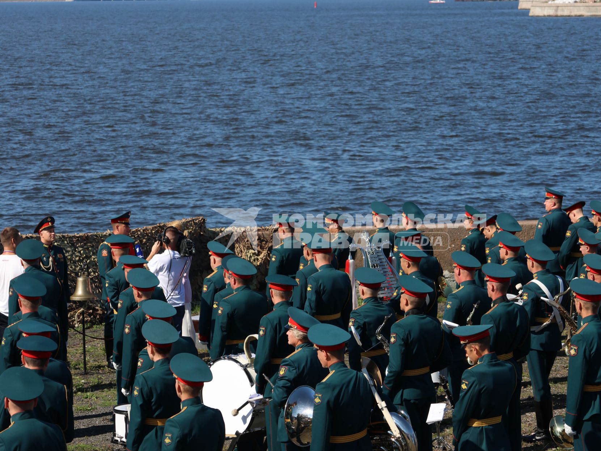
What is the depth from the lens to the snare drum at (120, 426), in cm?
1430.5
